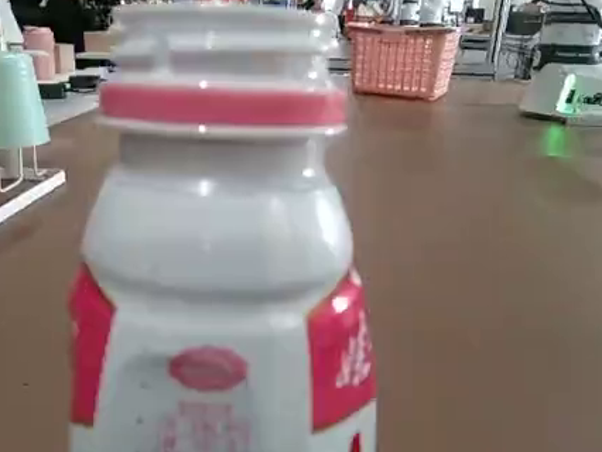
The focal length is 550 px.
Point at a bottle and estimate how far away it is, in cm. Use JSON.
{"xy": [223, 383], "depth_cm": 7.7}
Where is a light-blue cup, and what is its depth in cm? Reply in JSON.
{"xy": [7, 120], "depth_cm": 50.9}
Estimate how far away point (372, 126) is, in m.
1.05
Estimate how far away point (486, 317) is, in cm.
39.6
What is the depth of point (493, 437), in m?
0.28
